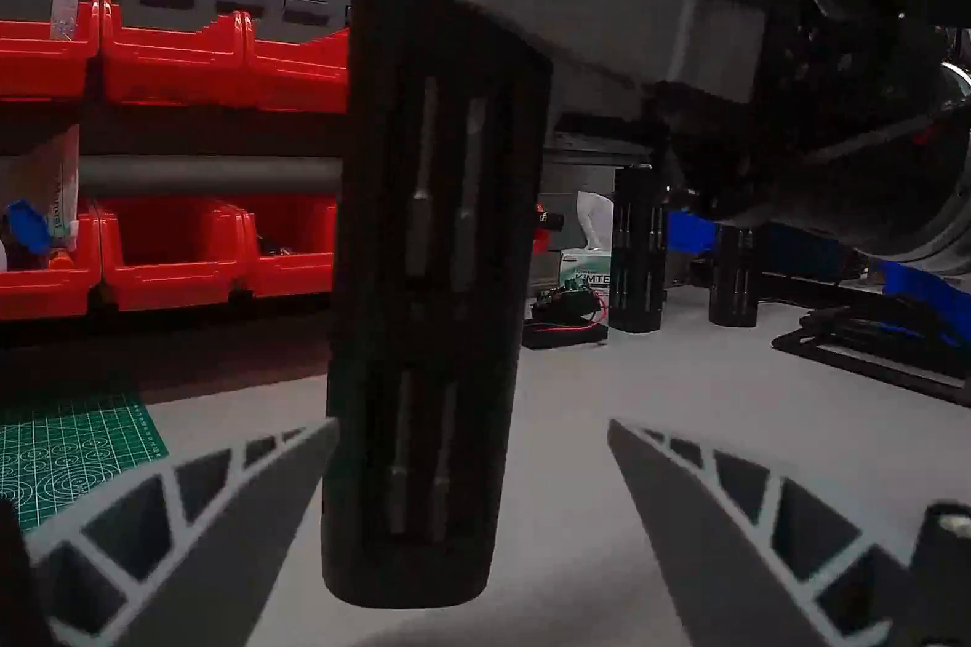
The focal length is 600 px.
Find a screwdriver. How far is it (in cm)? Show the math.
Position in the image: (421, 291)
Edges: (336, 254), (530, 266)
Apparent span = √((530 − 336)² + (266 − 254)²) = 194 px
True span ≈ 5.4 cm
Distance = focal length × true span ÷ apparent span = 600 × 5.4 ÷ 194 = 16.7 cm
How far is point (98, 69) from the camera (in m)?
0.438
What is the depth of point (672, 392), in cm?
52.7
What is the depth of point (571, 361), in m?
0.611
